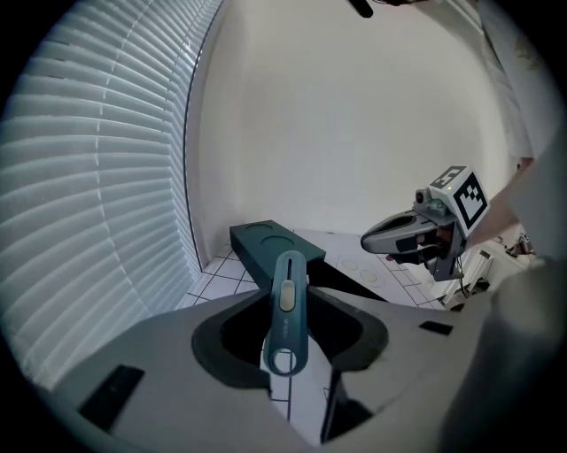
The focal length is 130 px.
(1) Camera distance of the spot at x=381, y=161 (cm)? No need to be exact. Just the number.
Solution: 45
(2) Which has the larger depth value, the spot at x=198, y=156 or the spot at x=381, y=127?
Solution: spot at x=381, y=127
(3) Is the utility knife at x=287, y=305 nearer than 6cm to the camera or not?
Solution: No.
